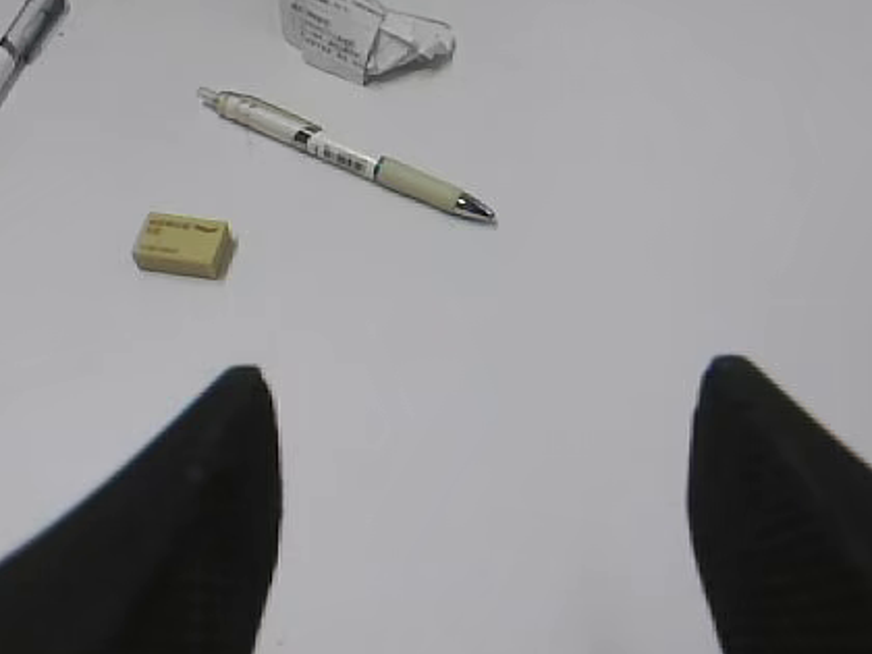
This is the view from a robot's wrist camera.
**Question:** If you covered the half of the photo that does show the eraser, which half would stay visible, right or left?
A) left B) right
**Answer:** B

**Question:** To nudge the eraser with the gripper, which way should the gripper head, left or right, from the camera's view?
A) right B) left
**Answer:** B

